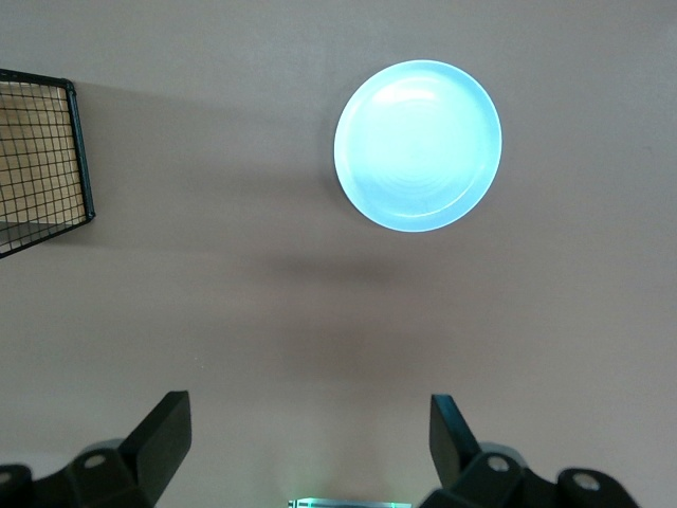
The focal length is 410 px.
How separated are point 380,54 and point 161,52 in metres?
0.24

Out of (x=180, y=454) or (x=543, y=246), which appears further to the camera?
(x=543, y=246)

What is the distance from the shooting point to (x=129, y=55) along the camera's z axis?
1.433ft

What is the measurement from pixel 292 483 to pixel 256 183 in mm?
462

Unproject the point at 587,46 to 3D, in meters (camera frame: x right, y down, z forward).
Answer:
(0.265, -0.225, 0.436)

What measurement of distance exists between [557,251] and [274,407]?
1.430 feet

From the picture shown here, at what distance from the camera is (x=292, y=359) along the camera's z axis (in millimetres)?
558

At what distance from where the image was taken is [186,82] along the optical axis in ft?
1.46

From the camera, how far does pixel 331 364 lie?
0.56 meters

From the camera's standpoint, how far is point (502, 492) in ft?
0.31

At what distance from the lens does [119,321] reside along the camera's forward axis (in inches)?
21.22

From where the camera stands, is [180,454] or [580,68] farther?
[580,68]

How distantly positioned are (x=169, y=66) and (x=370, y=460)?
23.27 inches

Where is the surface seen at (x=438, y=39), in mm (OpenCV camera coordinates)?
(104, -231, 434)

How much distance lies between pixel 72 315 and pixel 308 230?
33.6 centimetres

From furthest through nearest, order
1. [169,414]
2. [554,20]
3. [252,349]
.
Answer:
[252,349], [554,20], [169,414]

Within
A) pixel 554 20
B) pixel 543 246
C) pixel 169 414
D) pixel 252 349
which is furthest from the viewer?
pixel 252 349

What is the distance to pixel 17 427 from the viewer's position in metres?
0.59

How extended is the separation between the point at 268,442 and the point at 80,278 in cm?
34.5

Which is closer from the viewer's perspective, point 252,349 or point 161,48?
point 161,48

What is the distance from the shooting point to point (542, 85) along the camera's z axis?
448 mm

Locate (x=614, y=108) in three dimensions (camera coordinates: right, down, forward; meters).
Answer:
(0.307, -0.165, 0.456)

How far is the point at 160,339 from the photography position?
1.798 feet
